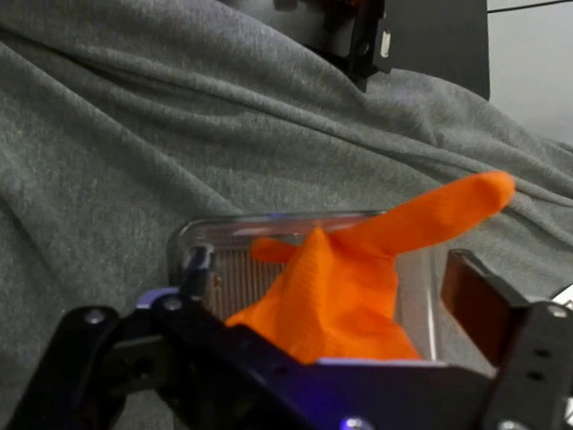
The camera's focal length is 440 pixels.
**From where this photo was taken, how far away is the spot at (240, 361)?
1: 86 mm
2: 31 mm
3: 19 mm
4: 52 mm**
1

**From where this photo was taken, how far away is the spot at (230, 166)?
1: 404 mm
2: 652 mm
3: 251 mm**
3

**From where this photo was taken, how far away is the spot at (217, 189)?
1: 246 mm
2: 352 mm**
1

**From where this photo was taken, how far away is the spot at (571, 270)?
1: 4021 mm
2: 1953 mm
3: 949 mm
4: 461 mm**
4

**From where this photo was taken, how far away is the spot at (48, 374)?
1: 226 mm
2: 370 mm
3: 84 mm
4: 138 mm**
3

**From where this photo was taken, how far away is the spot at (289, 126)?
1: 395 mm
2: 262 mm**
2

